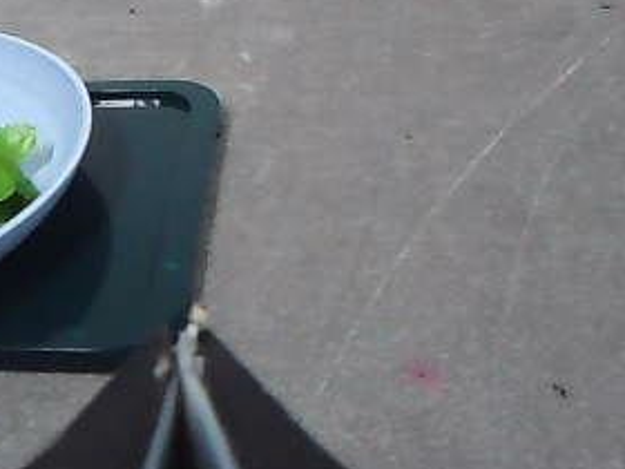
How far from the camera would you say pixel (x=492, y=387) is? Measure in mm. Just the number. 295
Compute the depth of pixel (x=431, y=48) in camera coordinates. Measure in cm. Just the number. 45.8
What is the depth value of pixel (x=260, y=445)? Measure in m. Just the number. 0.098
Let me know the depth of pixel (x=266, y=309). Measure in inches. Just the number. 12.6
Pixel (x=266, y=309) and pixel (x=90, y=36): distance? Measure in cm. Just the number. 21.4
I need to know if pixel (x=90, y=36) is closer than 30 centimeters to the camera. no
